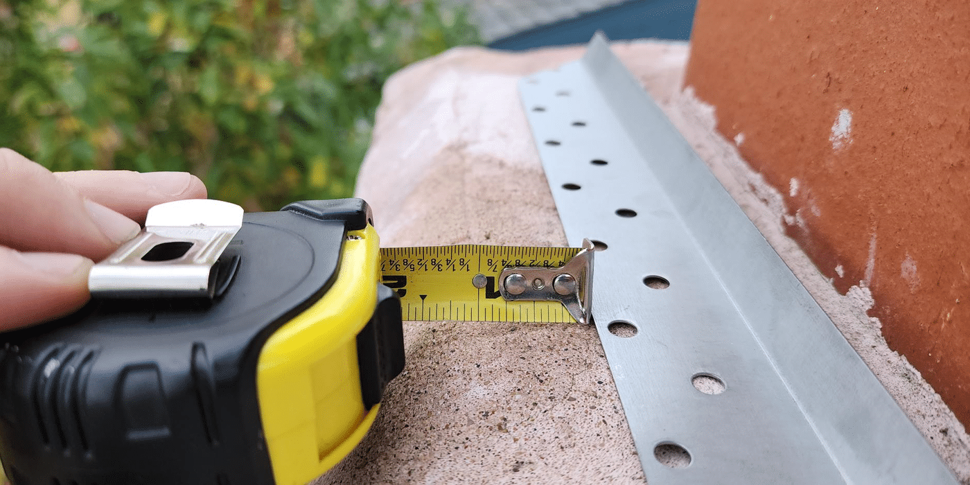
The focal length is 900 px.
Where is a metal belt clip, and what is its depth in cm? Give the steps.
Pixel: (171, 253)
Opposite edges: (91, 294), (240, 218)
Size in the image = √((240 − 91)² + (294 − 218)²) = 167 px
Real size ≈ 3.0 cm
Distance from the camera = focal length × real size / size in the image = 900 × 3.0 / 167 = 16.2 cm
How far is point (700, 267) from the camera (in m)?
0.22
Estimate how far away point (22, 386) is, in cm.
14.2
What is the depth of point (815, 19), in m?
0.20
